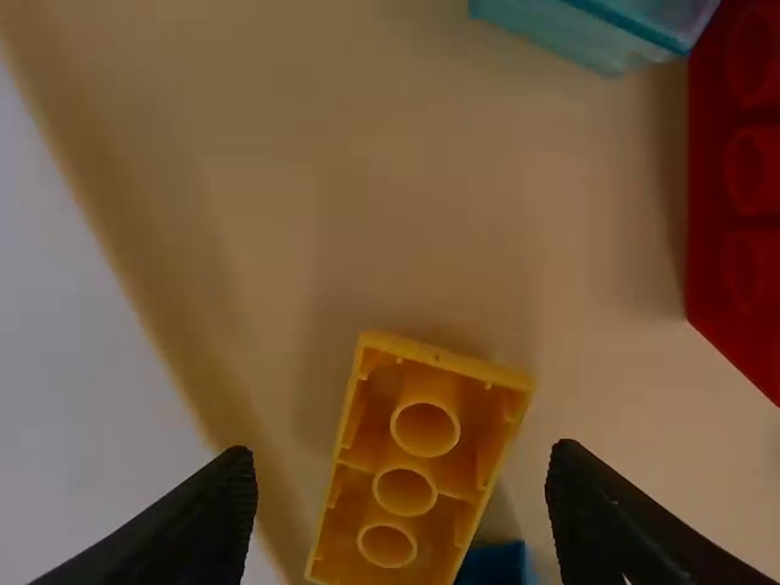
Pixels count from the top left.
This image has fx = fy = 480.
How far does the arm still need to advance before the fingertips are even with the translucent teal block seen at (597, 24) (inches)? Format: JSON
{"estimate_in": 0.3}
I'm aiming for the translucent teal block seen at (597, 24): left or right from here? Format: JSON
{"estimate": "right"}
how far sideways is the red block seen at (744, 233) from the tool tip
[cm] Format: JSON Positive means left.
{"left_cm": -5.4}
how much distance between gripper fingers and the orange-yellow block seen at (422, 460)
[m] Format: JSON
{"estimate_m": 0.004}
